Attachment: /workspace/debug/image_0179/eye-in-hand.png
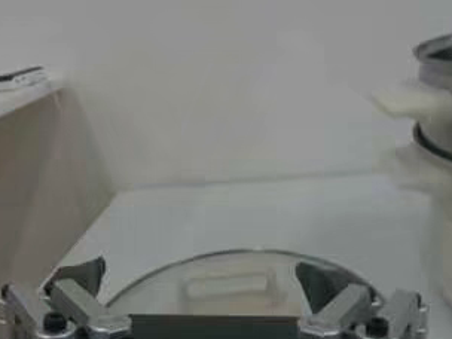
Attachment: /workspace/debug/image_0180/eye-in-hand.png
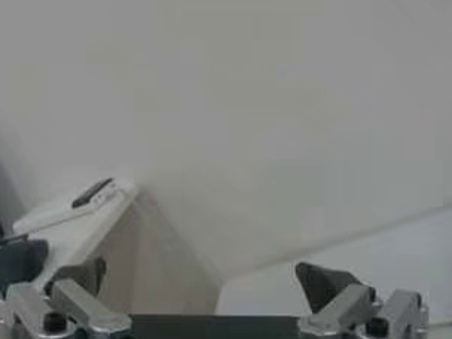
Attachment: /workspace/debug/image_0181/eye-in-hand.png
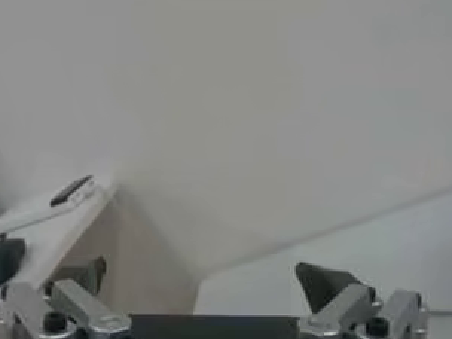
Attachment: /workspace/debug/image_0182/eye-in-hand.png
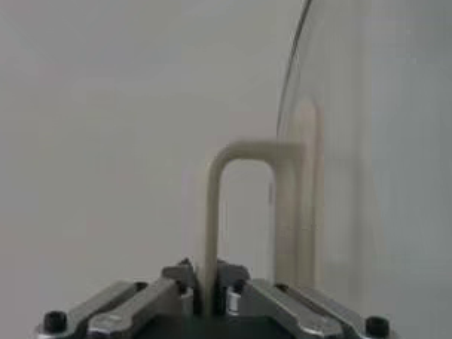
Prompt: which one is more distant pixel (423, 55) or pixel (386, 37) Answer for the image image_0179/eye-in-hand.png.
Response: pixel (386, 37)

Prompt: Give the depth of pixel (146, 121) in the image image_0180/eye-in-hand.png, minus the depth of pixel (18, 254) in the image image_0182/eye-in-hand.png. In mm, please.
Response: 140

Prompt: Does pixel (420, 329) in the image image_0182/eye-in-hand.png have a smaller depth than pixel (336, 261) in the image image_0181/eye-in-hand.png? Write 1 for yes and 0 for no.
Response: 1

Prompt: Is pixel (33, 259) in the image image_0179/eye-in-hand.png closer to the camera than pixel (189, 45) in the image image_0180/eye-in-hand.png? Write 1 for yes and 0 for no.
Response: 0

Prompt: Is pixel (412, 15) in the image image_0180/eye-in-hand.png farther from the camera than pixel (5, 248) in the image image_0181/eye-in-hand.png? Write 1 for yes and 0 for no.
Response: 1

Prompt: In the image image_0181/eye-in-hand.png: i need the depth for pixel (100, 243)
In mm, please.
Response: 817

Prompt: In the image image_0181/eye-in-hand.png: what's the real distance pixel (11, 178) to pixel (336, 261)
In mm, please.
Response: 535

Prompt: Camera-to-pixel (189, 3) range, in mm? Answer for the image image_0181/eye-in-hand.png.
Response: 680

